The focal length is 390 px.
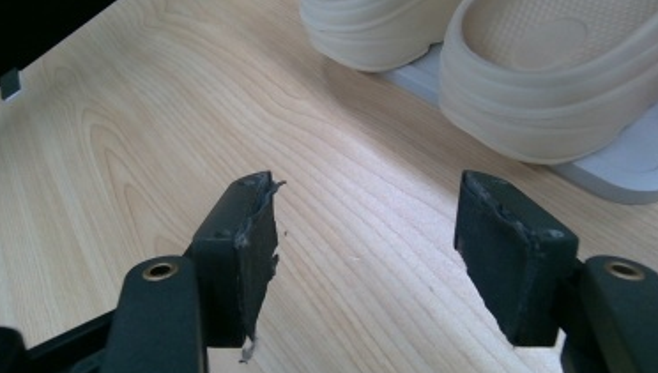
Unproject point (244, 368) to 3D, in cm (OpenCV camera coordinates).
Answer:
(-4.0, 8.8, 18.7)

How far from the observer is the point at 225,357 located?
0.630 ft

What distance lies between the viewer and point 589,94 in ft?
0.467

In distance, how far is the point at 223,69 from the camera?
0.307 m

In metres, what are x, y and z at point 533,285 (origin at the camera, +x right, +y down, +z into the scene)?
(0.038, 0.019, 0.071)

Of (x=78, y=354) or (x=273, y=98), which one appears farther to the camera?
(x=273, y=98)

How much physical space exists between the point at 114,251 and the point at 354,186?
161 millimetres

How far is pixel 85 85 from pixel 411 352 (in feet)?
1.199

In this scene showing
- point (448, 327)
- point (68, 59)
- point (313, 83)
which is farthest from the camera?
point (68, 59)

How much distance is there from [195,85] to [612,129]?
0.278m

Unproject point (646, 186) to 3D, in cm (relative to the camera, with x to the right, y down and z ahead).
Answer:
(13.5, 0.0, 16.0)

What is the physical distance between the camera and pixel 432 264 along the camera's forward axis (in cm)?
18.4

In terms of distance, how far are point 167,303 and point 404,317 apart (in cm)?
13.6

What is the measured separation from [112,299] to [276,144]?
13.6cm

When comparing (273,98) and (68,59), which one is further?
(68,59)

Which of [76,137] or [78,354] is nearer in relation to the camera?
[78,354]

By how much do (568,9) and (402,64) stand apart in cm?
8.9

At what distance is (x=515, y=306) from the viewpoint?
75mm

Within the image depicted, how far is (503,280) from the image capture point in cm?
7.9

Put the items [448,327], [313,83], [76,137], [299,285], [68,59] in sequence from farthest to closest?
[68,59] → [76,137] → [313,83] → [299,285] → [448,327]

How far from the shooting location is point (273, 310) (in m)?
0.197

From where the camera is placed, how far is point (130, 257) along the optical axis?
24.2cm

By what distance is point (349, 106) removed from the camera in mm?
249
